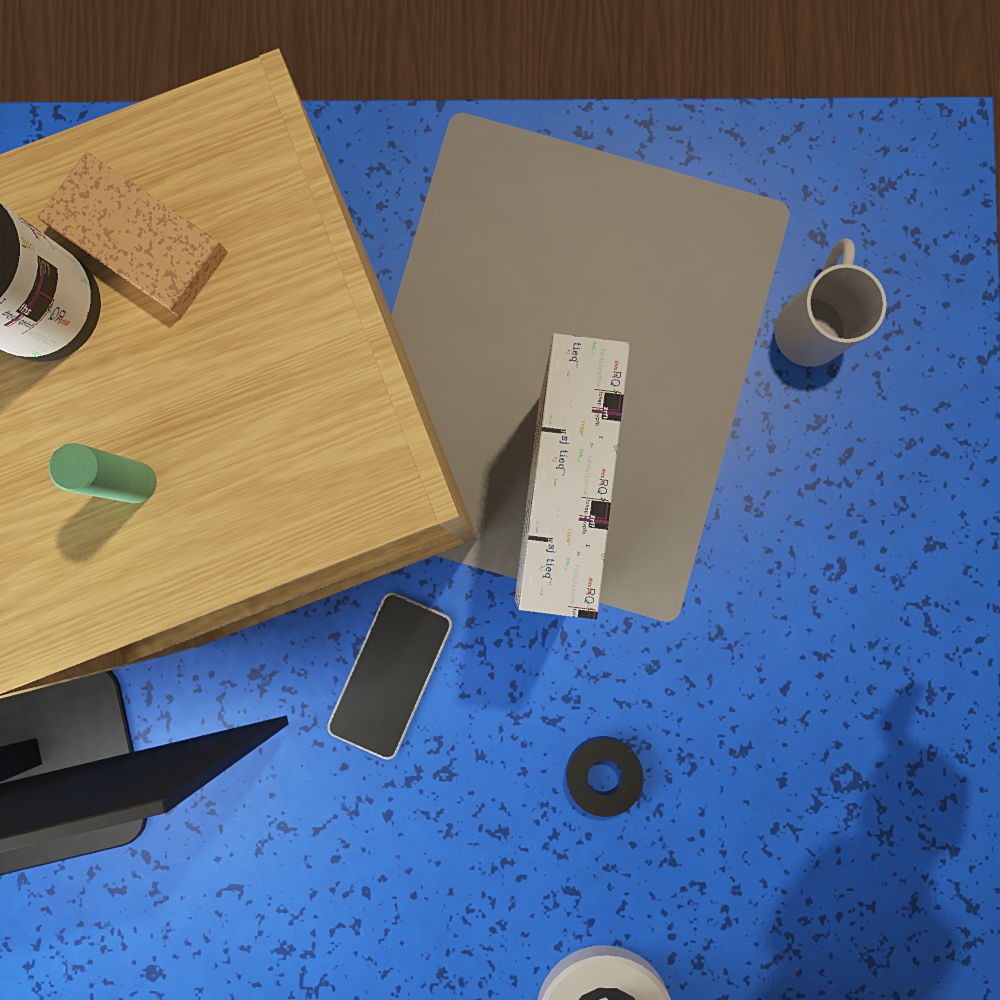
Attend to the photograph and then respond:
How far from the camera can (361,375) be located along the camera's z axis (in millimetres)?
590

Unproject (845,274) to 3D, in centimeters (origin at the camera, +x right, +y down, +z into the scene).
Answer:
(30.2, -19.7, 95.1)

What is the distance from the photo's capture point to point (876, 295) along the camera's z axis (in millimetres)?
943

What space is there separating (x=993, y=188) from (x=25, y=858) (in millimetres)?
1113

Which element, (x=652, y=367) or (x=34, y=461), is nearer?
(x=34, y=461)

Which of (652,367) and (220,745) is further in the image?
(652,367)

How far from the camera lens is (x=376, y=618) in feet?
3.338

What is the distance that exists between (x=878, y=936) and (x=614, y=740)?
0.306m

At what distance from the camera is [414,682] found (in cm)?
101.3

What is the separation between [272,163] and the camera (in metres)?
0.598

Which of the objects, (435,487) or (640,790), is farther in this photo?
(640,790)

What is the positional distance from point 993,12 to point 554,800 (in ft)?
5.876

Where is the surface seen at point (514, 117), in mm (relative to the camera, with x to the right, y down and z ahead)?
(14, -372, 1056)

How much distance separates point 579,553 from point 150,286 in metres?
0.332

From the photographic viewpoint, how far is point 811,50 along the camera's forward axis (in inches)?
79.75

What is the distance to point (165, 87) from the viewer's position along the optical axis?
202.4cm

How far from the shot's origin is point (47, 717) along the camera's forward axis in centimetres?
101.0

